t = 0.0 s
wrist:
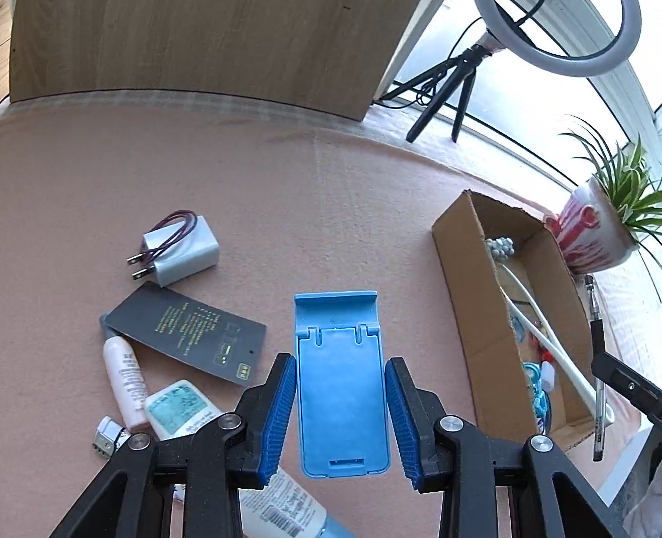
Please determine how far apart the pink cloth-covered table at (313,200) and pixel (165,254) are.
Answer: 147 mm
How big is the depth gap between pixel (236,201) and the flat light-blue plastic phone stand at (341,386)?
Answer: 137 mm
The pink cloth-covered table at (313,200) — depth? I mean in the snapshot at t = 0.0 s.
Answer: 281 mm
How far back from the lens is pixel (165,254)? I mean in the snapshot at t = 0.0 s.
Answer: 176 mm
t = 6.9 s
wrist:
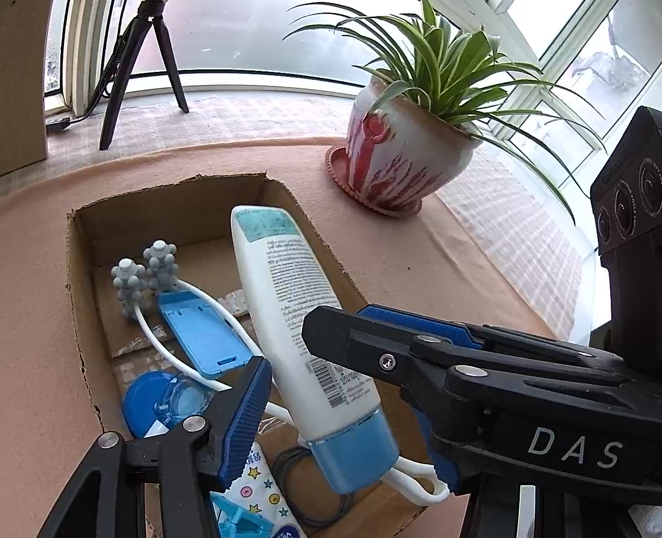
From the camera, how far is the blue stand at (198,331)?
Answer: 184 mm
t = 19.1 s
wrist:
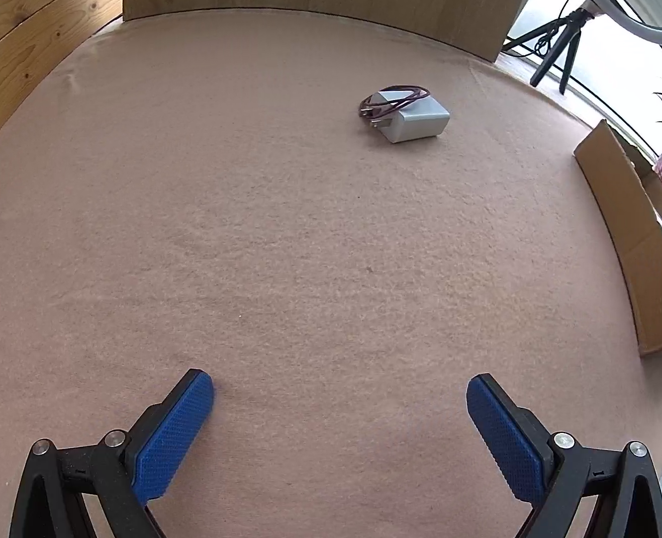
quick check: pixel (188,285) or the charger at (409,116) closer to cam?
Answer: Pixel (188,285)
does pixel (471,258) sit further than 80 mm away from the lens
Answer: Yes
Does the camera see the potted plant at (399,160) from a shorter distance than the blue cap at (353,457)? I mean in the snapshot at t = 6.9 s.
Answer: No
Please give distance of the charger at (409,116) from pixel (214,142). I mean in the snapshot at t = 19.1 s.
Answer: 120 mm
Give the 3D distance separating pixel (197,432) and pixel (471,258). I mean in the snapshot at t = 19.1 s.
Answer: 158 mm
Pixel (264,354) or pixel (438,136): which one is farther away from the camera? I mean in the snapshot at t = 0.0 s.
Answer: Pixel (438,136)
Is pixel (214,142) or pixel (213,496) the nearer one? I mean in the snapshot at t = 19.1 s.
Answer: Pixel (213,496)
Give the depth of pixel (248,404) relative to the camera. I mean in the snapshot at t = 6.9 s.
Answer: 87 mm
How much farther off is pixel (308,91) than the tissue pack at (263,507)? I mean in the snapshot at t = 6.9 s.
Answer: 442 mm
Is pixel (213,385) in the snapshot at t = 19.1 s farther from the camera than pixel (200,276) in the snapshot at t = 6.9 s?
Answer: No
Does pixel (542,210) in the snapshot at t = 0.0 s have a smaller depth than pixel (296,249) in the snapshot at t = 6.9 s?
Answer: No
